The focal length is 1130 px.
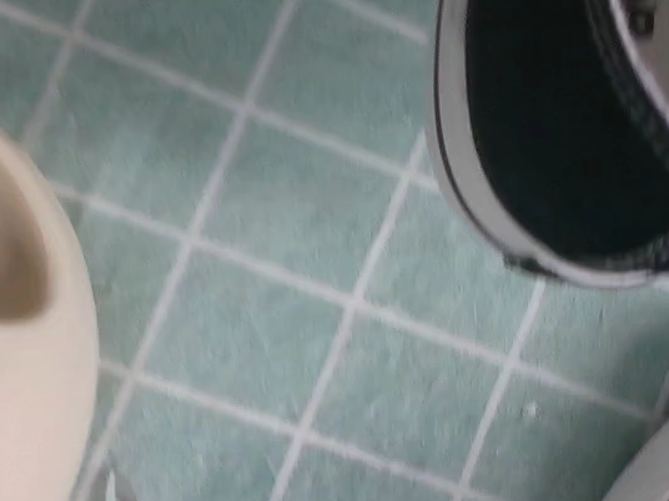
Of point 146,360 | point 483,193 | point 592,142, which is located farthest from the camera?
point 146,360

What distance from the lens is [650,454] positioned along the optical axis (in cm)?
30.5

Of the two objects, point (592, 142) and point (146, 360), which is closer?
point (592, 142)

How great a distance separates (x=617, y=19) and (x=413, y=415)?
163 millimetres

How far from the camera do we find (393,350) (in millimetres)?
305

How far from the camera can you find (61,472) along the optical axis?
0.265 metres

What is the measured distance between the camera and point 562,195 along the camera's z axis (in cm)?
18.4

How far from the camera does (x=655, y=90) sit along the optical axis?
16.2 centimetres

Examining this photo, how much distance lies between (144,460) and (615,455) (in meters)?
0.131

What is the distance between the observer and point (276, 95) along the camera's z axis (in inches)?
12.05

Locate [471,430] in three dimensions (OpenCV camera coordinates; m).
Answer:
(0.038, 0.050, 0.307)

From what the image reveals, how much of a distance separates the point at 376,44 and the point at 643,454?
135 millimetres

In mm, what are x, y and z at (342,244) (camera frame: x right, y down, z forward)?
(2, -1, 305)

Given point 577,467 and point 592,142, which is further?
point 577,467

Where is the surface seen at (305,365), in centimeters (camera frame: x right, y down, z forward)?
(-0.8, 3.1, 30.0)

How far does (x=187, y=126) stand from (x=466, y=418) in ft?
0.355

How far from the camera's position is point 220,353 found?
0.295 metres

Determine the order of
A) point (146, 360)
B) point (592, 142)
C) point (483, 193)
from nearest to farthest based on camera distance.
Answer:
point (592, 142), point (483, 193), point (146, 360)

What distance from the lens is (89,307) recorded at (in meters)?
0.278

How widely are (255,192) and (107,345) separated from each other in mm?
56

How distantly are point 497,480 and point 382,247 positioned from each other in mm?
72

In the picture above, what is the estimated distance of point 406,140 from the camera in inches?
12.27
